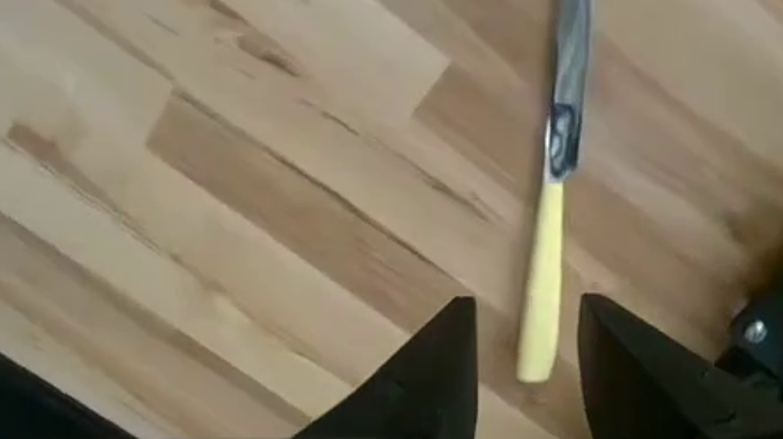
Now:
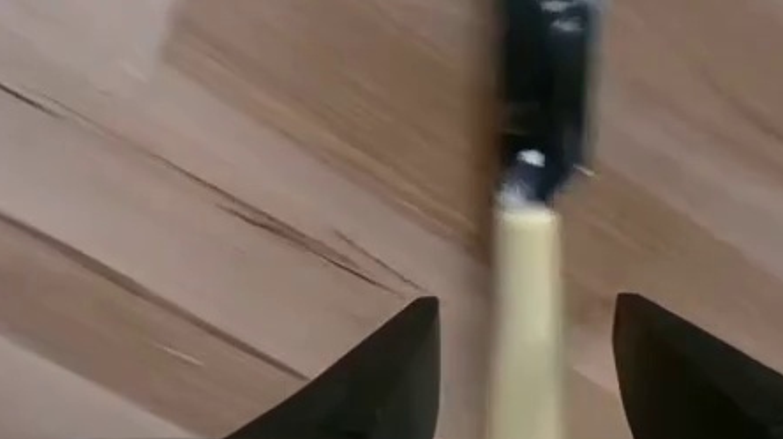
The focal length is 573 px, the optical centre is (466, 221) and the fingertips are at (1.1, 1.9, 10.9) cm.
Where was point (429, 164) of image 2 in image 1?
[516, 165]
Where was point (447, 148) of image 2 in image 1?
[525, 157]
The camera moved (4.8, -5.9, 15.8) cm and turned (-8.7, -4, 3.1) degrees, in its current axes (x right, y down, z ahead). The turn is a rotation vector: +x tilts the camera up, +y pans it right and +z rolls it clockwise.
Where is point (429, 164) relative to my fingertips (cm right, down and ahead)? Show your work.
Match in image 1: (516, 165)
Lens distortion: small
Corrected for the turn = (516, 165) rotated by (8.7, 4, -3.1) degrees = (553, 70)
Shift in x = 553 - 429 = 124 px
Pixels from centre = 553 - 466 = 87 px
Depth = (focal length * move right - pixels from centre * move ahead) / shift = (573 * 4.8 - 87 * 15.8) / 124 = (2750.4 - 1374.6) / 124 = 1375.8 / 124 = 11.1 cm
Right of the camera = (x - centre x) * depth / focal length = (429 - 466) * 11.1 / 573 = -0.7 cm
Down from the camera = (y - centre y) * depth / focal length = (164 - 221) * 11.1 / 573 = -1.1 cm
From the fingertips = (right, down, depth) - fingertips = (-0.7, -1.1, 11.1) - (1.1, 1.9, 10.9) = (-1.8, -3.0, 0.2) cm
Would closing now pinch that exact spot? no
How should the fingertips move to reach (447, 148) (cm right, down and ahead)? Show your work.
Match in image 1: (525, 157)
Lens distortion: small
Corrected for the turn = (525, 157) rotated by (8.7, 4, -3.1) degrees = (562, 61)
Shift in x = 562 - 447 = 115 px
Pixels from centre = 562 - 466 = 96 px
Depth = (focal length * move right - pixels from centre * move ahead) / shift = (573 * 4.8 - 96 * 15.8) / 115 = (2750.4 - 1516.8) / 115 = 1233.6 / 115 = 10.7 cm
Right of the camera = (x - centre x) * depth / focal length = (447 - 466) * 10.7 / 573 = -0.4 cm
Down from the camera = (y - centre y) * depth / focal length = (148 - 221) * 10.7 / 573 = -1.4 cm
From the fingertips = (right, down, depth) - fingertips = (-0.4, -1.4, 10.7) - (1.1, 1.9, 10.9) = (-1.5, -3.3, -0.2) cm
Would closing now pinch that exact spot? no
